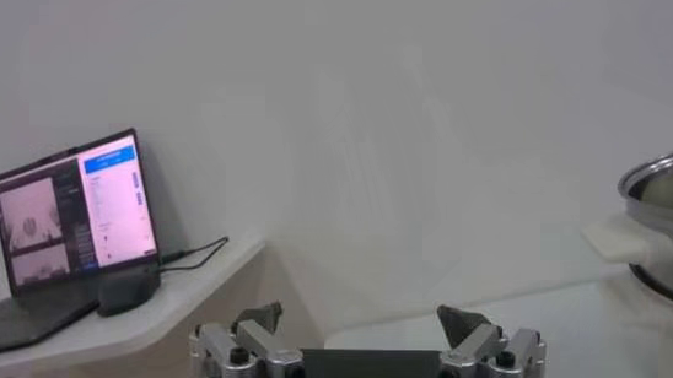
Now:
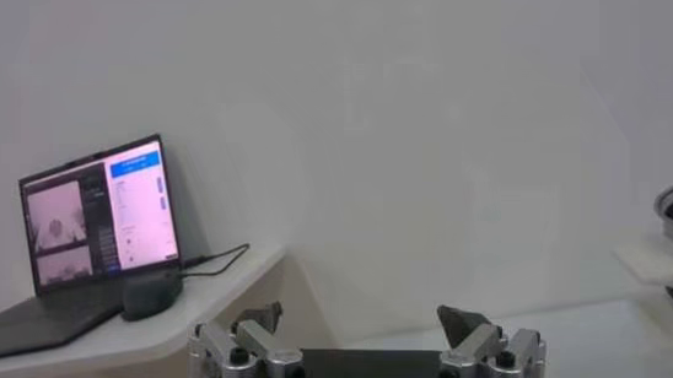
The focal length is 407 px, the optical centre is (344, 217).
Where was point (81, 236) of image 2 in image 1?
[57, 234]
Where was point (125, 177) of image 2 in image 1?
[100, 172]
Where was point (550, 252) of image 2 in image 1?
[526, 237]
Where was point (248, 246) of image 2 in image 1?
[227, 239]
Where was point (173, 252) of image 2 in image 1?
[151, 247]
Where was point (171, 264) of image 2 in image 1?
[149, 259]
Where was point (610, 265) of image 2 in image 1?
[584, 248]
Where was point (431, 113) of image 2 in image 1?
[406, 102]
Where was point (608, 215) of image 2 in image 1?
[581, 199]
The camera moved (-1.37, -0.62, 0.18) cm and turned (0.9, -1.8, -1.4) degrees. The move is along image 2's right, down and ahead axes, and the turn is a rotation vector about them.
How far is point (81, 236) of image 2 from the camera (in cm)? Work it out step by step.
Same point in image 1: (57, 234)
Lens distortion: small
With the camera's turn undone = (57, 234) rotated by (-0.9, 1.8, 1.4) degrees = (75, 233)
Disparity in x = 75 - 81 = -6 px, too small to triangulate
Depth ≈ 77.9 cm
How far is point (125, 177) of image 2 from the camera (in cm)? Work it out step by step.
Same point in image 1: (100, 172)
Lens distortion: small
With the camera's turn undone = (100, 172) rotated by (-0.9, 1.8, 1.4) degrees = (119, 174)
Disparity in x = 119 - 125 = -6 px, too small to triangulate
Depth ≈ 74.8 cm
